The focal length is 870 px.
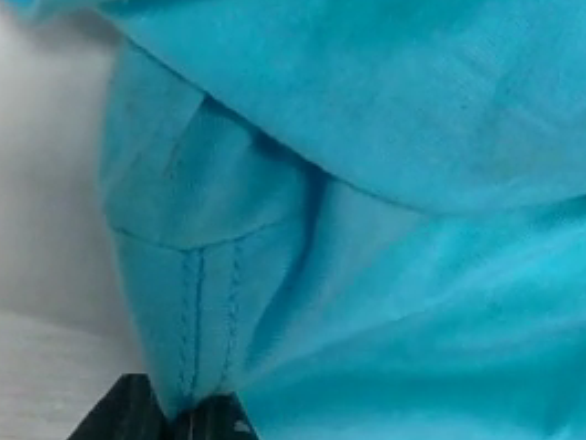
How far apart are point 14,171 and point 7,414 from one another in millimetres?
45

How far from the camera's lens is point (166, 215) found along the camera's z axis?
133mm

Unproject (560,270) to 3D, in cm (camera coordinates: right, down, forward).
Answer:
(4.9, 1.0, 16.6)

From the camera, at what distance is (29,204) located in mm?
140

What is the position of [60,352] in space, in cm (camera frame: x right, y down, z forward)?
(-4.2, 2.4, 15.0)

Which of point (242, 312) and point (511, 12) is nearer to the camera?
point (511, 12)

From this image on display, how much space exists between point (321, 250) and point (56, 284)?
0.151ft

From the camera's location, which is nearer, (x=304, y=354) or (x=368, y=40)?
(x=368, y=40)

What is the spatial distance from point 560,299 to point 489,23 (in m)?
0.069

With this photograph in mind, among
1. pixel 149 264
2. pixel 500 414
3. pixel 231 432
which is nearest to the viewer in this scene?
pixel 231 432

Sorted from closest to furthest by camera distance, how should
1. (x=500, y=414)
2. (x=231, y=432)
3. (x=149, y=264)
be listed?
(x=231, y=432)
(x=149, y=264)
(x=500, y=414)

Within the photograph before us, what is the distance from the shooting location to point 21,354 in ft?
0.483

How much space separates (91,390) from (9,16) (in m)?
0.067

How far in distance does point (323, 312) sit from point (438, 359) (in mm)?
34

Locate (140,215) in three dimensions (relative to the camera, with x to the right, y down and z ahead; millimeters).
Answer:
(-24, -1, 133)

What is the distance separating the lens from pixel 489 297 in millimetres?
163

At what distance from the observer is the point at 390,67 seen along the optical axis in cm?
12.1

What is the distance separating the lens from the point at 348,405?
0.532 ft

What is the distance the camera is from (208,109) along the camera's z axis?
13.5cm

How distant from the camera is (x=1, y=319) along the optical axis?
0.144 metres

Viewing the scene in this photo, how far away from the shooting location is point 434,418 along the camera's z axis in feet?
0.547
